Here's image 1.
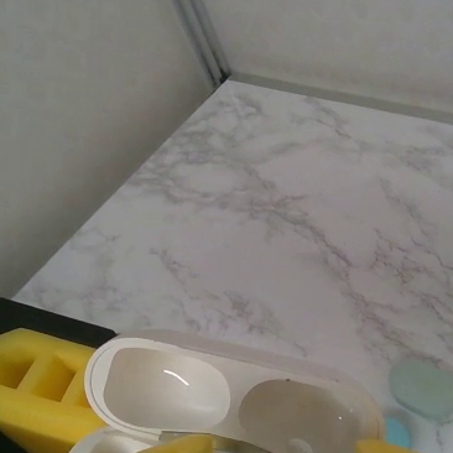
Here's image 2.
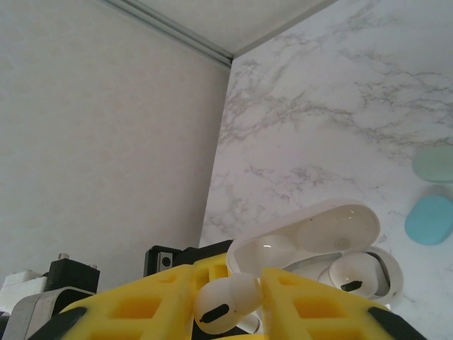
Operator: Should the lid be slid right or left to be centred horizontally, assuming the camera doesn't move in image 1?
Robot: right
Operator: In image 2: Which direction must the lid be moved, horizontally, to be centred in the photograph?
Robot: left
